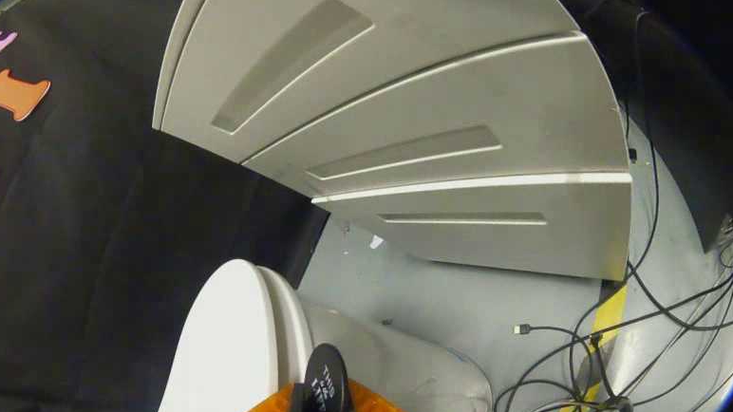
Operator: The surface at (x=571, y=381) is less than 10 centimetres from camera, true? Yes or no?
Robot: No
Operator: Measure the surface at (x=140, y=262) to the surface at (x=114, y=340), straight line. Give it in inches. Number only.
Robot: 13.0
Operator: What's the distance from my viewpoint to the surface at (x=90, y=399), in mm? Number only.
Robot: 547
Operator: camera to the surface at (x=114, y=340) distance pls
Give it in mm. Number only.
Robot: 656
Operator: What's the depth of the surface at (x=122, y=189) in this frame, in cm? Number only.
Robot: 67.8
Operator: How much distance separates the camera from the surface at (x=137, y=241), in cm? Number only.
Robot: 72.1
